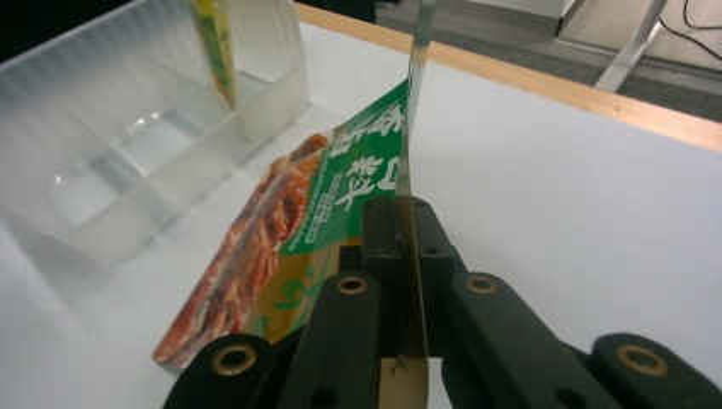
Q: Distance from the point at (148, 285) to the point at (171, 218)? In cm, please. Leave out the unit.
A: 5.1
Q: In this image, which is closer: the point at (169, 200) or the point at (411, 218)?
A: point at (411, 218)
Q: Seen from the camera, which is farther off, the point at (368, 241) or the point at (596, 50)?
A: point at (596, 50)
